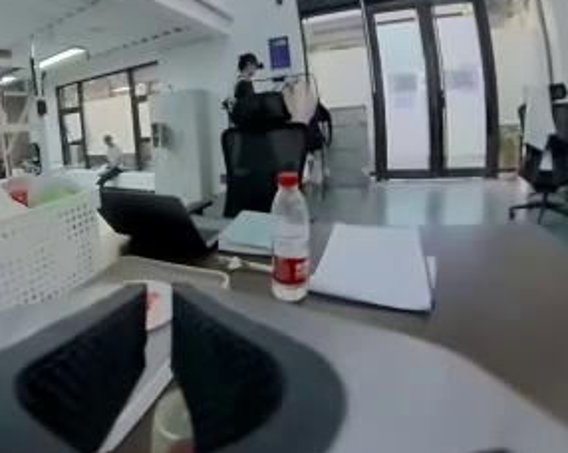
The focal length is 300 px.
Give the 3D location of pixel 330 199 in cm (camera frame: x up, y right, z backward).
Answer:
(30.3, 55.0, -374.7)

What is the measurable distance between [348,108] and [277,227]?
381.5 centimetres

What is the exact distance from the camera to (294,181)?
1.678 feet

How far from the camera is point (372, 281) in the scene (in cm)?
61.4

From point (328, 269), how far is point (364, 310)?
5.17 inches

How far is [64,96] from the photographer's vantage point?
4.356 meters

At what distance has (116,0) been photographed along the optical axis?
2263 millimetres

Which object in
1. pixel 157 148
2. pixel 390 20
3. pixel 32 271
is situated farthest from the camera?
pixel 157 148

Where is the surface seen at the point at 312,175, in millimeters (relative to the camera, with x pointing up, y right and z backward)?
(607, 365, -3847)

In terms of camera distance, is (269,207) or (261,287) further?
(269,207)

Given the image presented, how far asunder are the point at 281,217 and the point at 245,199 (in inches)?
46.52

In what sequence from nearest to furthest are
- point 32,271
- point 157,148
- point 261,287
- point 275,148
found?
1. point 32,271
2. point 261,287
3. point 275,148
4. point 157,148

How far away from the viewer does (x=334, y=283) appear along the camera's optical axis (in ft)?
2.001

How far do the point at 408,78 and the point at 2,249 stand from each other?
4480 millimetres

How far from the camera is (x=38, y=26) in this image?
227.1 cm

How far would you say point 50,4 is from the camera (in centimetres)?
189.0

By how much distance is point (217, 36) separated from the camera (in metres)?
3.729

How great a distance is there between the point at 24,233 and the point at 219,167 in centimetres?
426.9

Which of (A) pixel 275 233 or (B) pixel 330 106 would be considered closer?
(A) pixel 275 233

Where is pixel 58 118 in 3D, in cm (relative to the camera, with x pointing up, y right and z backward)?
(195.6, -429.4, -441.4)

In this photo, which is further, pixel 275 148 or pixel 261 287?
pixel 275 148

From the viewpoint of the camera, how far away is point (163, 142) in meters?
4.067

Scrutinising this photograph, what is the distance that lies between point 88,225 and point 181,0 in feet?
10.527
